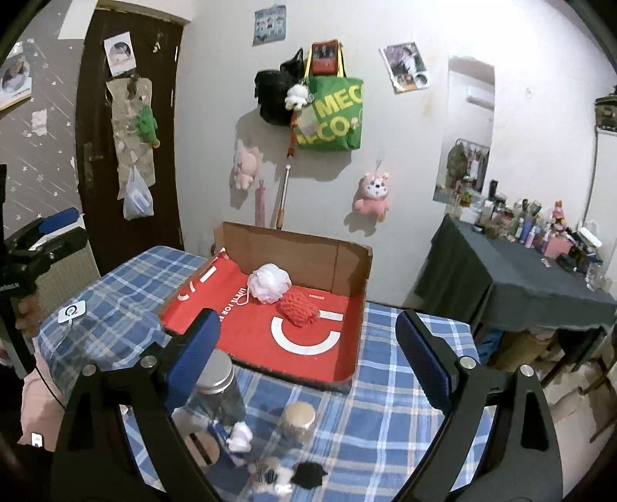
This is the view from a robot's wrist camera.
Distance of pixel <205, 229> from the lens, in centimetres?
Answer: Roughly 170.5 cm from the viewpoint.
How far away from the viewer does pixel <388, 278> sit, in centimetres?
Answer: I'd say 144.5 cm.
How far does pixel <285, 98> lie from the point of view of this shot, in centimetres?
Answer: Approximately 94.2 cm.
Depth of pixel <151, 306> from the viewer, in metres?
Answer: 0.449 m.
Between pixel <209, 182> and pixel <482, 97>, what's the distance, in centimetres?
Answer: Best guess: 179.7 cm.
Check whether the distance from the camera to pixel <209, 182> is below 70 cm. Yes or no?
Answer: no
